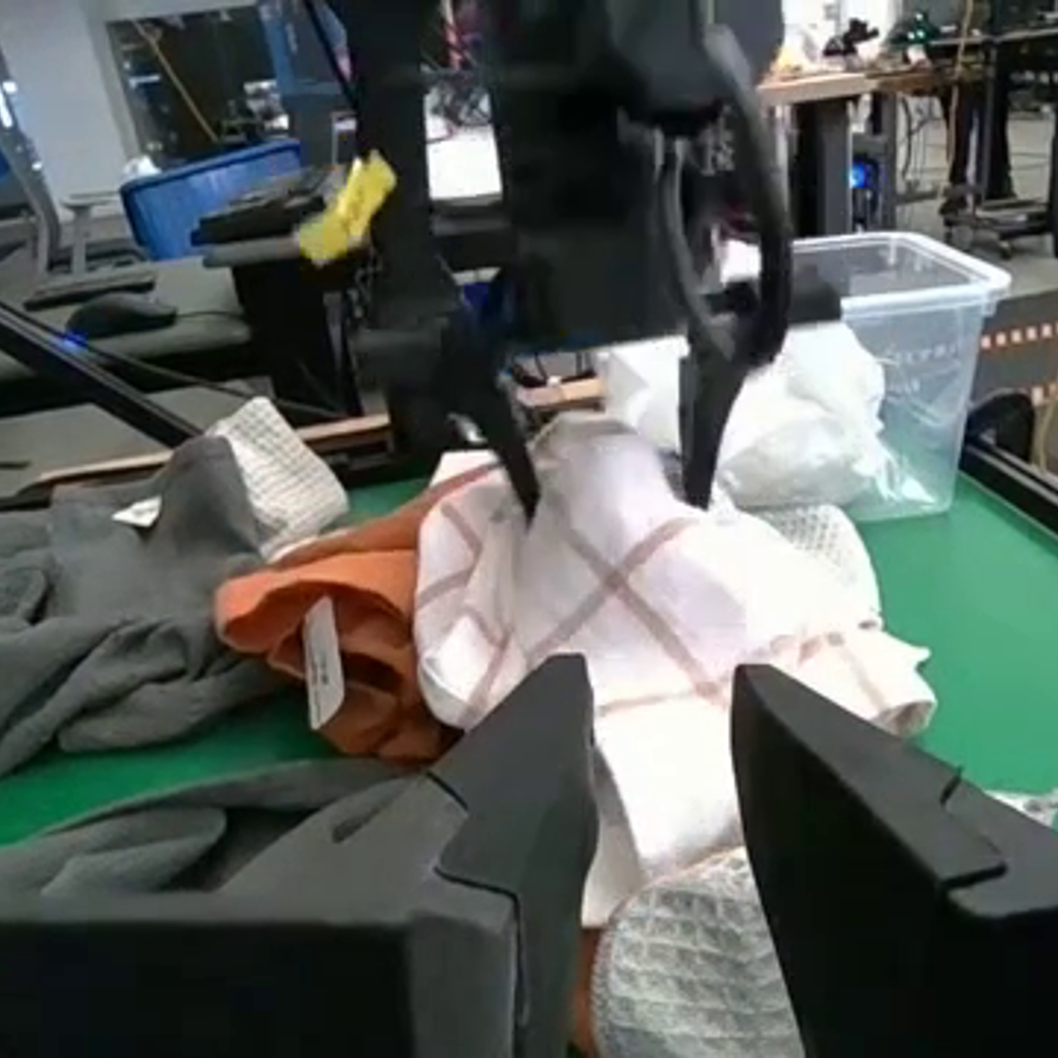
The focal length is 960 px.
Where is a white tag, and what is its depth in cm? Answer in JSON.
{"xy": [318, 621], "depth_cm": 41.9}
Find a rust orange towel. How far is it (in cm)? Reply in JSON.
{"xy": [354, 568], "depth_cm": 43.4}
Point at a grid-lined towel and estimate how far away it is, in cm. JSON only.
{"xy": [553, 592], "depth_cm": 34.9}
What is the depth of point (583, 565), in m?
0.346
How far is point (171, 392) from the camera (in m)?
1.033
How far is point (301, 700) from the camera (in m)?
0.508
